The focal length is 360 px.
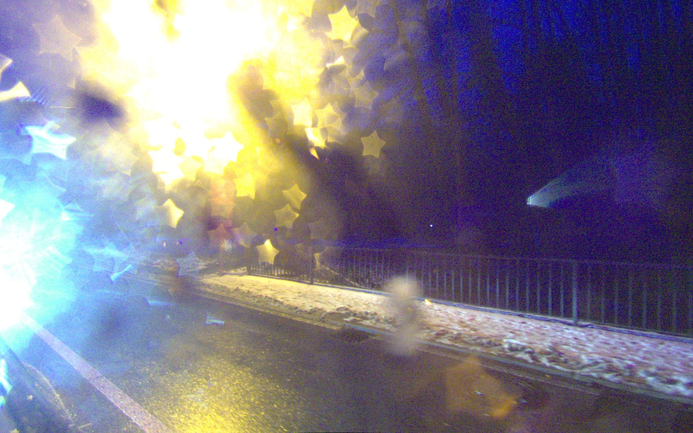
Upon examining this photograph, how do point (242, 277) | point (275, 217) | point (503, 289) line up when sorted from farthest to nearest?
1. point (275, 217)
2. point (503, 289)
3. point (242, 277)

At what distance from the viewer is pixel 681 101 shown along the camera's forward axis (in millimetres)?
6505

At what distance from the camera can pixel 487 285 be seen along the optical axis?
15874 millimetres

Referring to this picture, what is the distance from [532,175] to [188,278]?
15.9 metres

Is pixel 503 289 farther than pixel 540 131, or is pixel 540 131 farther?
pixel 540 131

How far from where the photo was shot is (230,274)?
11636 mm

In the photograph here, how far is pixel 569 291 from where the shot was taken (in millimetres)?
16951

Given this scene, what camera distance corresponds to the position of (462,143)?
13387 mm

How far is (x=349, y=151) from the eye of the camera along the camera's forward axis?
19392 mm

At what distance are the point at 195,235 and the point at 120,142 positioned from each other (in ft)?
162

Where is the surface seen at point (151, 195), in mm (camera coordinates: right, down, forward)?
(-29699, -2983, 56402)

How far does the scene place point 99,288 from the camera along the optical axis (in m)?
8.91

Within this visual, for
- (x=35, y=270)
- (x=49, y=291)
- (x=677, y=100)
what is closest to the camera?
(x=677, y=100)

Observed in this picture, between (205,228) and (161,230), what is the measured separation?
352 inches

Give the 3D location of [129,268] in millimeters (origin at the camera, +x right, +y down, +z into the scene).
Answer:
(-7798, 1915, 13284)

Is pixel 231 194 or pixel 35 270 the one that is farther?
pixel 35 270

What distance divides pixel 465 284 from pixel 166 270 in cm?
1142

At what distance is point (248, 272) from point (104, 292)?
443cm

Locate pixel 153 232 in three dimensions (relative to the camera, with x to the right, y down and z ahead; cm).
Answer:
(-2736, 242, 5250)

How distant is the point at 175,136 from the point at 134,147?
2914 inches

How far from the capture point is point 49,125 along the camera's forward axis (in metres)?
37.6

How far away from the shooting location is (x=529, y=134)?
20988 millimetres
